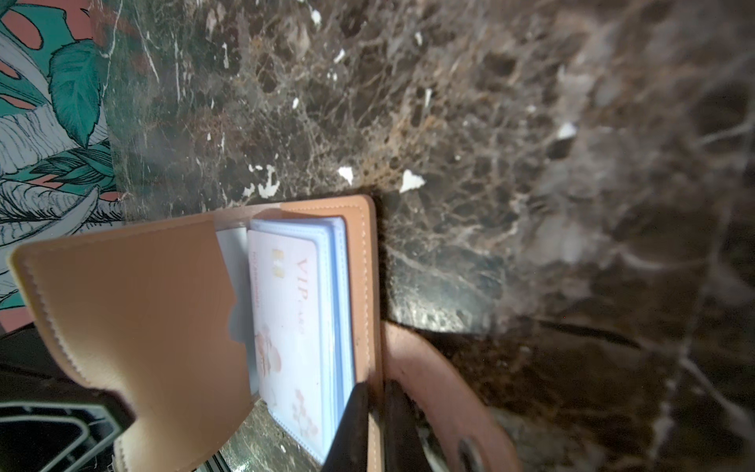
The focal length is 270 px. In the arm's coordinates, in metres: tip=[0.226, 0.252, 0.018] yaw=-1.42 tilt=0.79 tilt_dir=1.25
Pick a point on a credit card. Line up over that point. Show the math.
Credit card: at (286, 311)
Where the gripper would land: (371, 396)
Gap right in the image ≈ -0.044 m
Gap up in the image ≈ 0.021 m
Image right, in the arm's axes = (cos(yaw), sin(yaw)) = (cos(-1.42), sin(-1.42)) = (0.150, -0.989)
Image up, in the arm's axes = (-sin(yaw), cos(yaw)) = (0.989, 0.150)
Move = gap right × image right + gap up × image up = -0.044 × (0.150, -0.989) + 0.021 × (0.989, 0.150) = (0.014, 0.047) m
Goal = tip + move = (0.226, 0.252) + (0.014, 0.047) = (0.240, 0.299) m
Length of the move = √(0.014² + 0.047²) = 0.049 m
Already lined up (within 0.02 m)? 0.049 ≥ 0.02, so no
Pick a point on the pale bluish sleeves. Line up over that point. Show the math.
Pale bluish sleeves: at (342, 294)
Where the gripper would land: (371, 396)
Gap right in the image ≈ -0.009 m
Gap up in the image ≈ 0.035 m
Image right, in the arm's axes = (cos(yaw), sin(yaw)) = (cos(-1.42), sin(-1.42)) = (0.150, -0.989)
Image up, in the arm's axes = (-sin(yaw), cos(yaw)) = (0.989, 0.150)
Move = gap right × image right + gap up × image up = -0.009 × (0.150, -0.989) + 0.035 × (0.989, 0.150) = (0.033, 0.014) m
Goal = tip + move = (0.226, 0.252) + (0.033, 0.014) = (0.259, 0.266) m
Length of the move = √(0.033² + 0.014²) = 0.036 m
Already lined up (within 0.02 m)? 0.036 ≥ 0.02, so no
